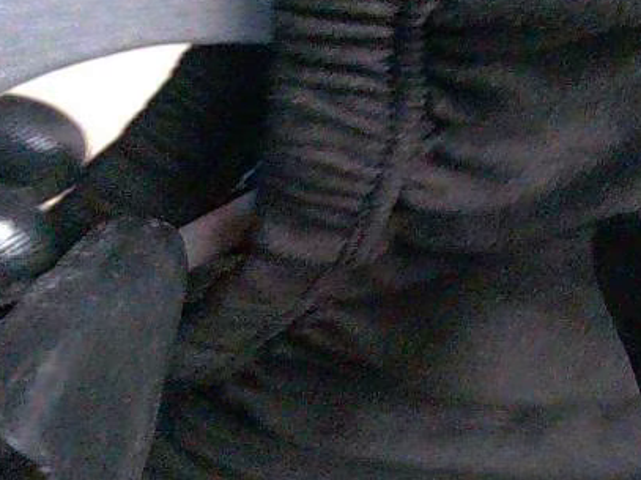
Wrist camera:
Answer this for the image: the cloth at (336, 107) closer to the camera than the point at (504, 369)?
Yes.
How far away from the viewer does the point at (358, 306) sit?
Maybe 12.2 cm.
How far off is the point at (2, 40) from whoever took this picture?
The point at (2, 40) sits about 8.7 cm away.
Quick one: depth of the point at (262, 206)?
9.9 cm or so.
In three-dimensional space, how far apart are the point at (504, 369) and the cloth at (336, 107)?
Just about 6.6 cm.
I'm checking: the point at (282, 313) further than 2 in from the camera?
Yes.
